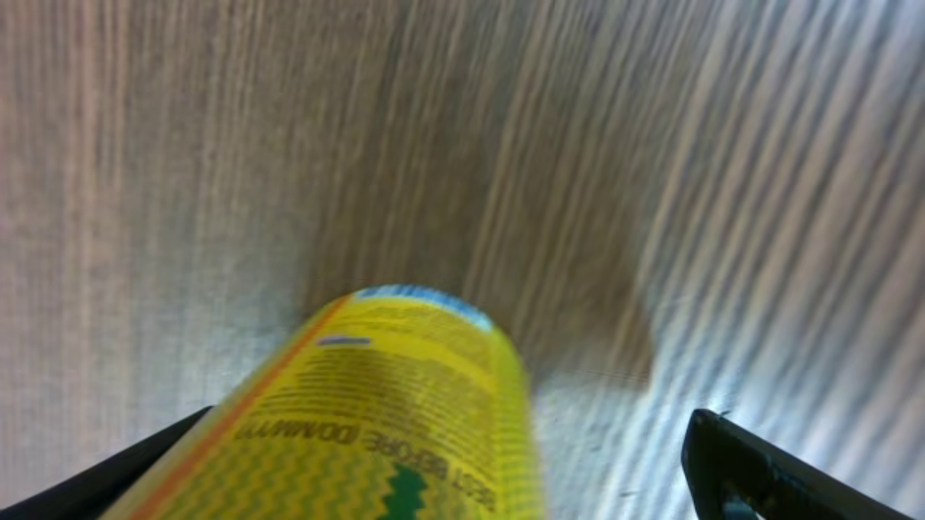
> Is the yellow cylindrical printed can at x=370, y=428 higher or lower than the gripper's aim point in the wrist camera, and by what distance (metres)? Reply in plain English.
From the hand camera's perspective, the yellow cylindrical printed can at x=370, y=428 is offset from the gripper centerline by 0.023 meters up.
> What left-right shift would put the TCP in line with the yellow cylindrical printed can at x=370, y=428 (metres)? Reply in plain English.
Measured sideways from the fingers, the position of the yellow cylindrical printed can at x=370, y=428 is 0.012 meters to the left.
> how far away is the yellow cylindrical printed can at x=370, y=428 from the camera in this shot
Give it in metres. Reply in plain English.
The camera depth at the yellow cylindrical printed can at x=370, y=428 is 0.064 meters.
